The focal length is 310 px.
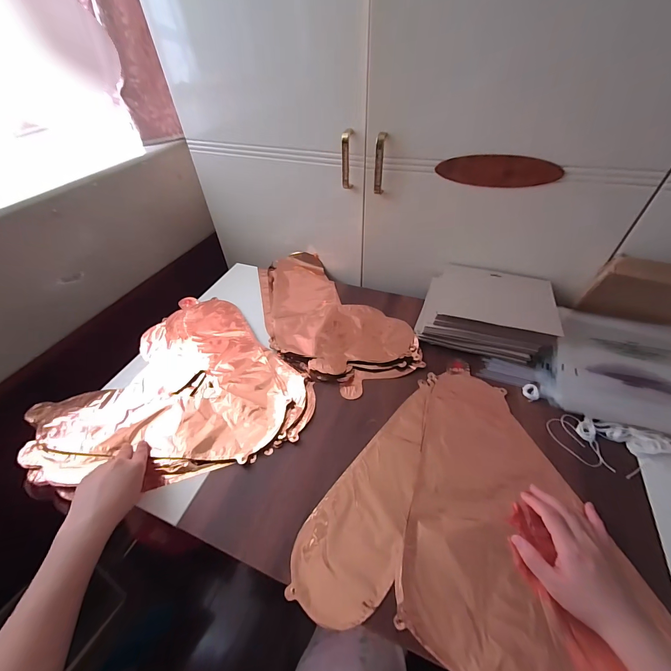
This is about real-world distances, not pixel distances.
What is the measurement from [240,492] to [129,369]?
35.3cm

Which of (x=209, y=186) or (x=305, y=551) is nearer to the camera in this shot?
(x=305, y=551)

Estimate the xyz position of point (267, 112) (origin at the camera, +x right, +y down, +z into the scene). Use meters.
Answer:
(-0.358, -1.149, 1.615)

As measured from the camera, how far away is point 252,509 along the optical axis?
0.41m

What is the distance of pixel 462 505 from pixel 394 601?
143 mm

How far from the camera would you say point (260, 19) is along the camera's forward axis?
1383mm

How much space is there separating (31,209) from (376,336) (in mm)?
769

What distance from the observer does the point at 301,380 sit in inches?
21.59

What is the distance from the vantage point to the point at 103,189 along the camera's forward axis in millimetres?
763

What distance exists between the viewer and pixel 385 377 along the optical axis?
559 mm

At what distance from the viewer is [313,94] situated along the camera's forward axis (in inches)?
60.64

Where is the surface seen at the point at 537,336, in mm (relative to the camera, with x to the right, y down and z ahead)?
(347, 2, 543)

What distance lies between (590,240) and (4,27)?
1965 mm

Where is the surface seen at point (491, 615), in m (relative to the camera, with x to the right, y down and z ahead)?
(0.168, 0.304, 0.332)

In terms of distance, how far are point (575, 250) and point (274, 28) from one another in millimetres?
1630

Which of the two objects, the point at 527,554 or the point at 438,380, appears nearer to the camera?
the point at 527,554

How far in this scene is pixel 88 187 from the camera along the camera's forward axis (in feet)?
2.40

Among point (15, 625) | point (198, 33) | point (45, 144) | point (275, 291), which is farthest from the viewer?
point (198, 33)

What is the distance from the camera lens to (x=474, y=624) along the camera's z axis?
1.070 ft

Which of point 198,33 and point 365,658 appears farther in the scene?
point 198,33

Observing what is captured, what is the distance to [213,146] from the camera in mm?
789

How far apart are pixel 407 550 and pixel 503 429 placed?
0.24 metres

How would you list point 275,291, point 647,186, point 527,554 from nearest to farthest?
point 527,554
point 647,186
point 275,291
